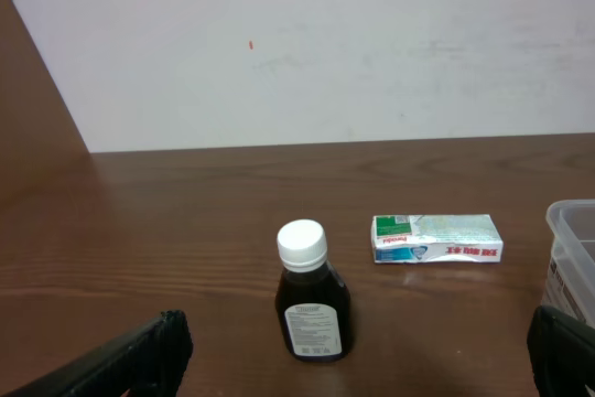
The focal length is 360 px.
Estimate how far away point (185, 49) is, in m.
0.543
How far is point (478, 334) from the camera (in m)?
0.278
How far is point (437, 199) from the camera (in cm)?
44.4
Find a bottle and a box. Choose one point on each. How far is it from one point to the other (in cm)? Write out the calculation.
Bottle: at (312, 299), depth: about 23.2 cm
Box: at (415, 238), depth: about 33.4 cm
Gap across the image: about 9.0 cm
Depth gap = 33.4 - 23.2 = 10.2 cm
Straight-line distance = sqrt(gap across the image^2 + depth gap^2) = sqrt(9.0^2 + 10.2^2) = 13.6 cm
